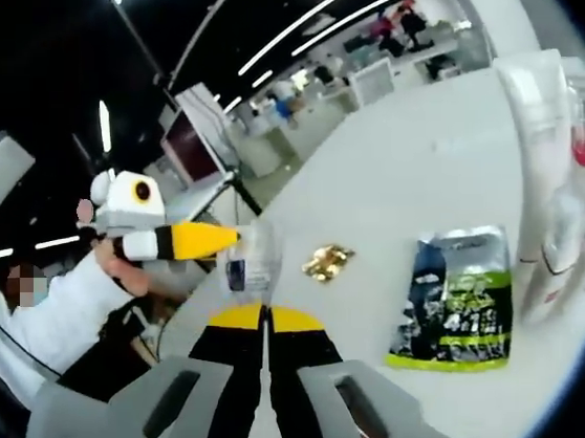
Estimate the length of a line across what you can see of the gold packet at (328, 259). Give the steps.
Real span ≈ 6.0 cm
Opposite edges: (313, 277), (341, 246)
Apparent span = √((341 − 313)² + (277 − 246)²) = 42 px
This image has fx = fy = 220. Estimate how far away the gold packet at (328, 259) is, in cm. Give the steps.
Distance = focal length × real span ÷ apparent span = 220 × 6.0 ÷ 42 = 31.4 cm
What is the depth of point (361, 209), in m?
0.356
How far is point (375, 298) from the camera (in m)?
0.204
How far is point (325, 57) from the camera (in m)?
3.287
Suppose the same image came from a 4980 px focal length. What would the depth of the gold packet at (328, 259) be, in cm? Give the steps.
Distance = focal length × real span ÷ apparent span = 4980 × 6.0 ÷ 42 = 711.4 cm
